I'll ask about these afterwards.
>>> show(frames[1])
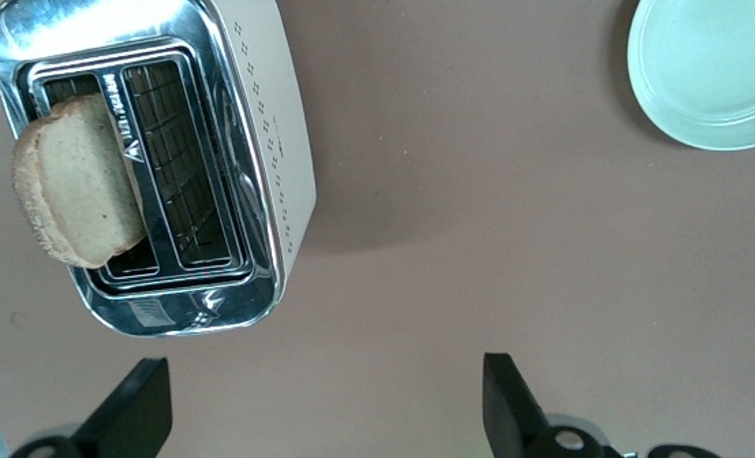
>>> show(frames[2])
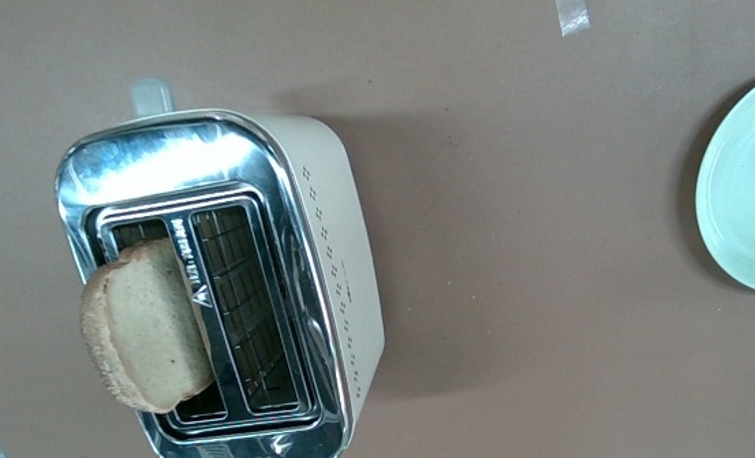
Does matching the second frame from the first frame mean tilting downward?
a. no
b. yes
a.
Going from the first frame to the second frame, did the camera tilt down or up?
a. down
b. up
b.
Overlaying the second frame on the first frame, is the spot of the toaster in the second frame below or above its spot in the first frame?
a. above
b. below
b.
